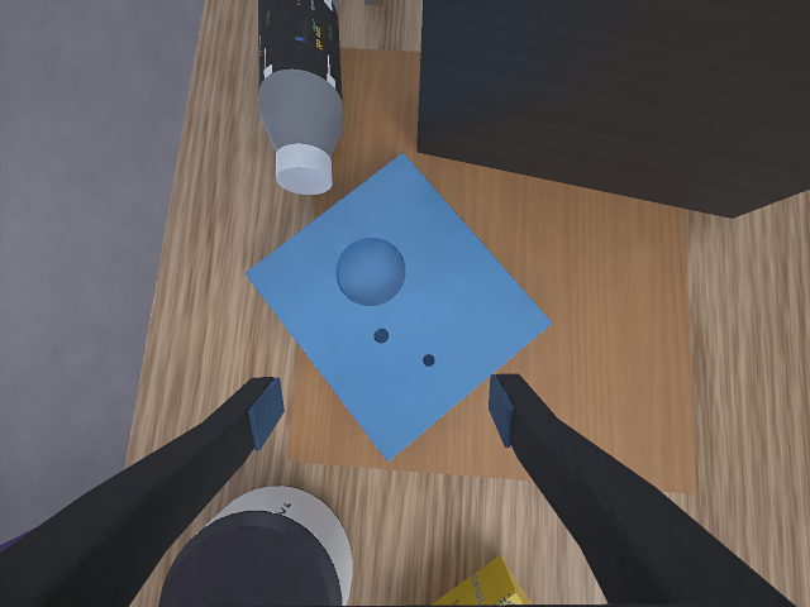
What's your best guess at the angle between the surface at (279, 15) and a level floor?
around 10 deg

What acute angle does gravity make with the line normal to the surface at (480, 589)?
around 90 deg

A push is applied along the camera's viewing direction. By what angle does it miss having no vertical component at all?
around 83 deg

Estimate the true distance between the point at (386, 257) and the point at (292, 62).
around 10.9 cm

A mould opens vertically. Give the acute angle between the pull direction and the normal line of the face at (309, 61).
around 28 deg

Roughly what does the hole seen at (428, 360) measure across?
around 0.7 cm

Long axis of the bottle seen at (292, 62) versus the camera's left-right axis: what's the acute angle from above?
around 86 deg

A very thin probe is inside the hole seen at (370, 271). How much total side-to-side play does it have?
around 4.0 cm

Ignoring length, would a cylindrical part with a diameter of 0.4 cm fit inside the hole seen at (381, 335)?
yes

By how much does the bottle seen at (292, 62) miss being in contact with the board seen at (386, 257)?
around 0.9 cm

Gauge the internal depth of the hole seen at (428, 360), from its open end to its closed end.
around 0.7 cm

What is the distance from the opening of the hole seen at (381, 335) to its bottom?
around 0.8 cm

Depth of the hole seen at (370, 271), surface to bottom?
around 0.9 cm

